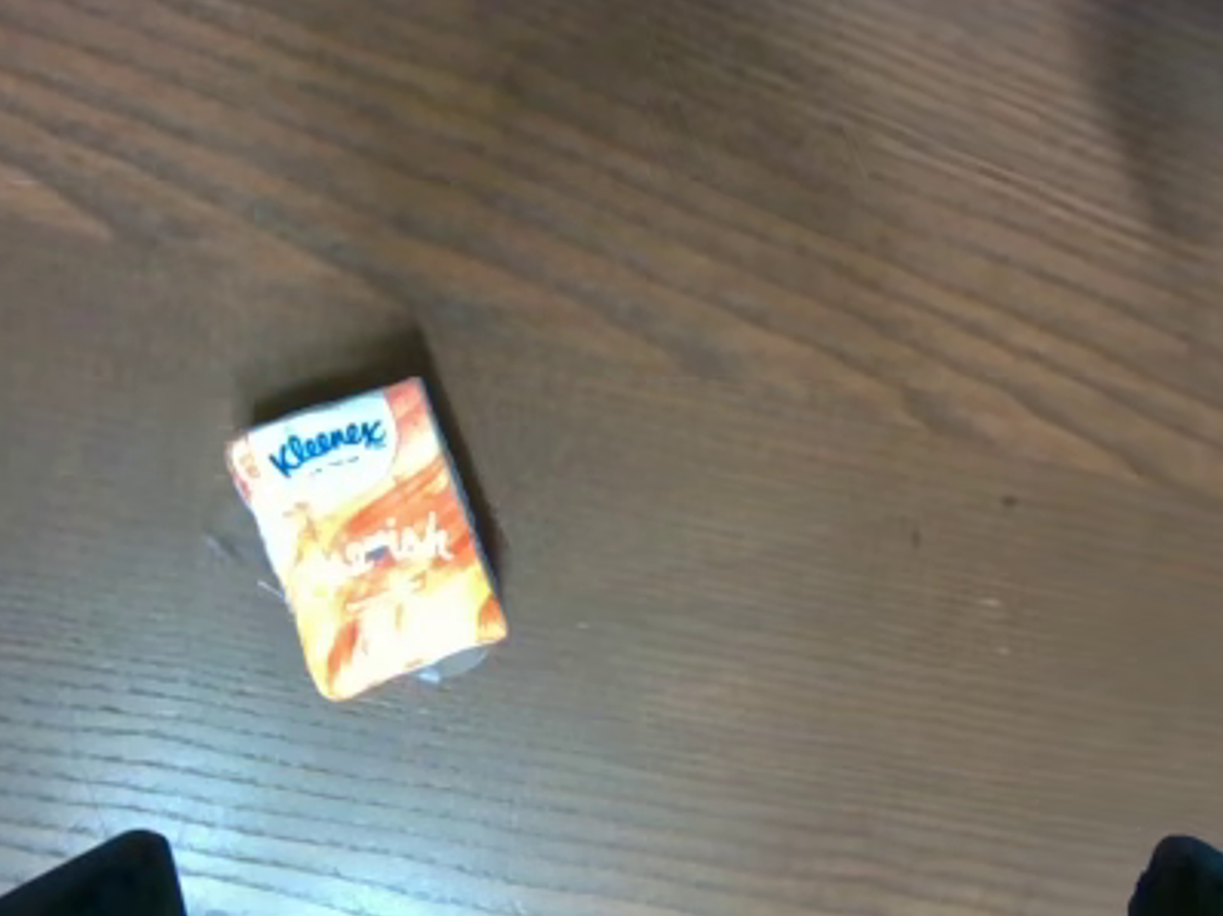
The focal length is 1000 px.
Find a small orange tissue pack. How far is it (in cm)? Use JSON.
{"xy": [344, 473], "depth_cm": 25.6}
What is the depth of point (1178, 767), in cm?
37.4
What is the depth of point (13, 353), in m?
0.262
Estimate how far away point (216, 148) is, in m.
0.272
